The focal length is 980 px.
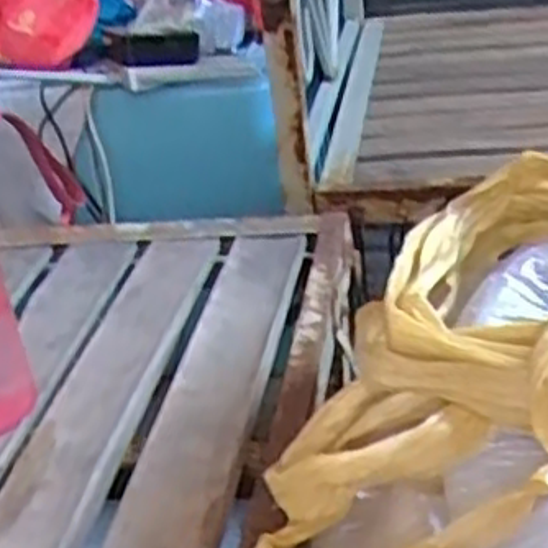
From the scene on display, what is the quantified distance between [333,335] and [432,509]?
0.284 m

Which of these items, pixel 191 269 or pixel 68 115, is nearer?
pixel 191 269

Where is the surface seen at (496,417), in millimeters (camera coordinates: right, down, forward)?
(100, 64, 432)

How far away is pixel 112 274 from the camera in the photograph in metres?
0.785

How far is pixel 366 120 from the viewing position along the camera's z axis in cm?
116.9

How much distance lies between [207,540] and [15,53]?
937 mm

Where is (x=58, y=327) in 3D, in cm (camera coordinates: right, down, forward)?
(-15.4, 3.9, 71.2)

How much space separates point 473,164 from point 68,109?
0.514 m

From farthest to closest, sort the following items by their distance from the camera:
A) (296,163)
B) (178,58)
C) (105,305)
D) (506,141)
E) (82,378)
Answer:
1. (178,58)
2. (506,141)
3. (296,163)
4. (105,305)
5. (82,378)

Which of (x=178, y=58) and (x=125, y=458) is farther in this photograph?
(x=178, y=58)

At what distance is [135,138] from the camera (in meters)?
1.238

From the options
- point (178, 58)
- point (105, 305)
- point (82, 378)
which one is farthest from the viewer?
point (178, 58)

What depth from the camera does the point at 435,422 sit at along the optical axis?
16.95 inches

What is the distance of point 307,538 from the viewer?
47.9 centimetres

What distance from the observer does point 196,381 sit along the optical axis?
62.3cm

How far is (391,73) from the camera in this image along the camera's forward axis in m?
1.303

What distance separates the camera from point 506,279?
1.691 feet

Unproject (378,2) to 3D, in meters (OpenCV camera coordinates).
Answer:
(0.168, -0.435, 1.585)

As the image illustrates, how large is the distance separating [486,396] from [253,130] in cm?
79.7

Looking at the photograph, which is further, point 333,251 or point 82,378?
point 333,251

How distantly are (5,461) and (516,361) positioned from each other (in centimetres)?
32.2

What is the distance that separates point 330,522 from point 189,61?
0.821 metres

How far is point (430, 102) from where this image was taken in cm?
120.2
